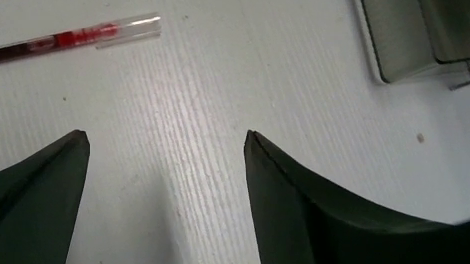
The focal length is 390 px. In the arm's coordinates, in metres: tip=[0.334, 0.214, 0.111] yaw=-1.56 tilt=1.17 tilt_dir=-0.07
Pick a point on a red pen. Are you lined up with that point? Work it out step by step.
Red pen: at (132, 29)
Where the gripper would land, going straight down: (144, 167)
Error right in the picture: about -0.011 m
Error up in the picture: about 0.089 m
Picture right, in the arm's axes = (cos(yaw), sin(yaw)) = (cos(-1.56), sin(-1.56)) = (0.011, -1.000)
Picture up, in the arm's axes = (-sin(yaw), cos(yaw)) = (1.000, 0.011)
Move = error right * picture right + error up * picture up = -0.011 * (0.011, -1.000) + 0.089 * (1.000, 0.011) = (0.089, 0.012) m
New position = tip + move = (0.334, 0.214) + (0.089, 0.012) = (0.423, 0.226) m
Length of the move = sqrt(0.089^2 + 0.012^2) = 0.090 m
Lined up (within 0.02 m)? 0.090 >= 0.02, so no
